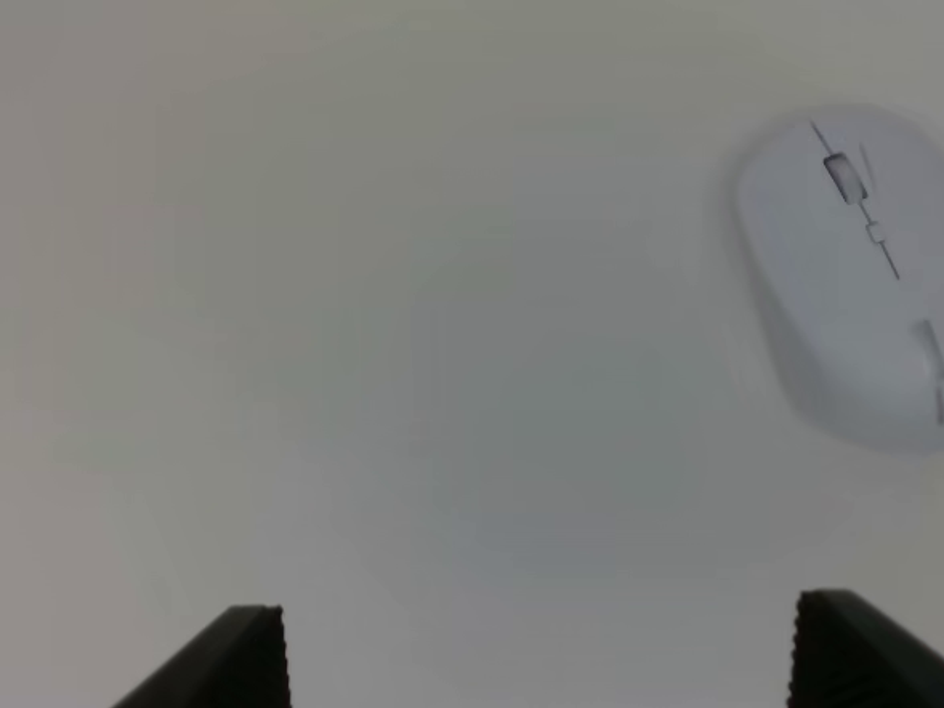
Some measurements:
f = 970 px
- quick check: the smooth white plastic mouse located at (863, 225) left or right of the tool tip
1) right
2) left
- 1
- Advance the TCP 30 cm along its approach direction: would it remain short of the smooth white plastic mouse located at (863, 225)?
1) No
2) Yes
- 1
